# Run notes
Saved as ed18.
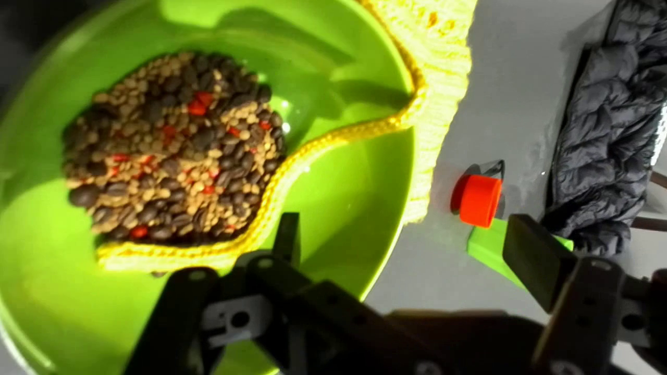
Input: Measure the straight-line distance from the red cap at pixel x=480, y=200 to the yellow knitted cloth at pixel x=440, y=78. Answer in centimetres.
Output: ~19.7 cm.
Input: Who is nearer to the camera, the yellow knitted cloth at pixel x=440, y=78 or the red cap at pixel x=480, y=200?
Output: The yellow knitted cloth.
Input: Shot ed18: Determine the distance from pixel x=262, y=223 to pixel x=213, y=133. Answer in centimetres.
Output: ~6.0 cm.
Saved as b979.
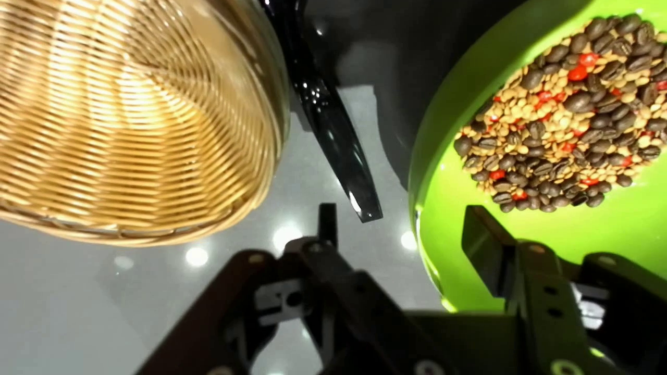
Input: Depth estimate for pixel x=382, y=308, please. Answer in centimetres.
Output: ~8.8 cm.
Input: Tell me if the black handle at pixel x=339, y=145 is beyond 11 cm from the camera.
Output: Yes.
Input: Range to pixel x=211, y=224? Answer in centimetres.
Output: ~20.2 cm.
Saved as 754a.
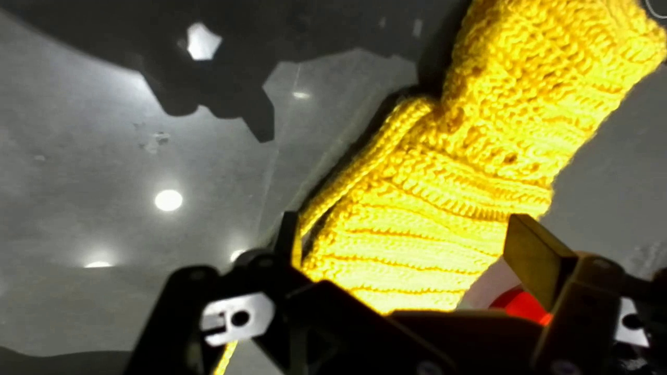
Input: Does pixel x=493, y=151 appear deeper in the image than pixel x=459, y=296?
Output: No.
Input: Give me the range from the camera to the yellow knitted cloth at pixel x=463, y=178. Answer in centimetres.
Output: ~22.5 cm.
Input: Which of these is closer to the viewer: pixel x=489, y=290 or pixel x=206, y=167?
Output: Pixel x=206, y=167.
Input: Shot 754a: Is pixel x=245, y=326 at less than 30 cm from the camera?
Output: Yes.
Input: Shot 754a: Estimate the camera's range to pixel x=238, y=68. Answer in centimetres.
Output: ~17.1 cm.
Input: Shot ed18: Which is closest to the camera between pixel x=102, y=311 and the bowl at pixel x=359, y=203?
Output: Pixel x=102, y=311.
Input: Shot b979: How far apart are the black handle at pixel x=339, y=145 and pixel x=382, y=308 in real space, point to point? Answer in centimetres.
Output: ~15.3 cm.
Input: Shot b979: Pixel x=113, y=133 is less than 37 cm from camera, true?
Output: Yes.
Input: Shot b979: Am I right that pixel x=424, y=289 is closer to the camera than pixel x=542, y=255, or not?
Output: No.
